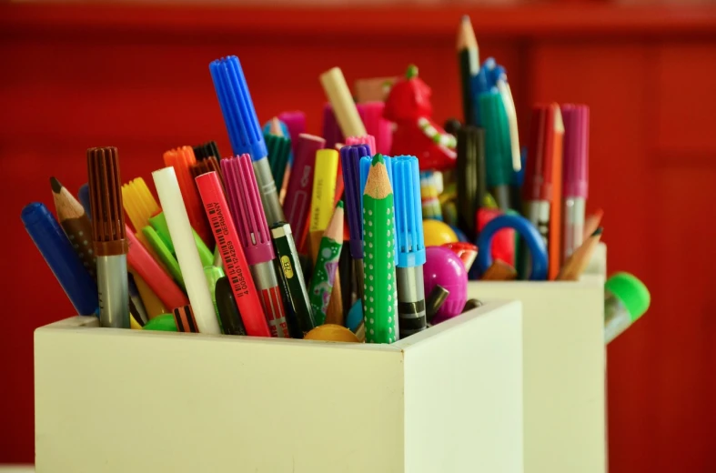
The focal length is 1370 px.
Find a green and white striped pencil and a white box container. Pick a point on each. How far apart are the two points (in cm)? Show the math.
Green and white striped pencil: at (379, 256), depth ~ 38.7 cm
White box container: at (282, 400), depth ~ 38.9 cm
Gap in the image plane ~ 5.0 cm
Depth gap = 38.9 - 38.7 = 0.2 cm
Distance = sqrt(gap in the image plane**2 + depth gap**2) = sqrt(5.0**2 + 0.2**2) = 5.0 cm
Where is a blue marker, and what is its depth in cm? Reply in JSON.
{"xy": [408, 245], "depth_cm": 39.8}
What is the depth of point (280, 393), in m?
0.39
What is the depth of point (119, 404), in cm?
41.1
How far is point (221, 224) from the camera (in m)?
0.41
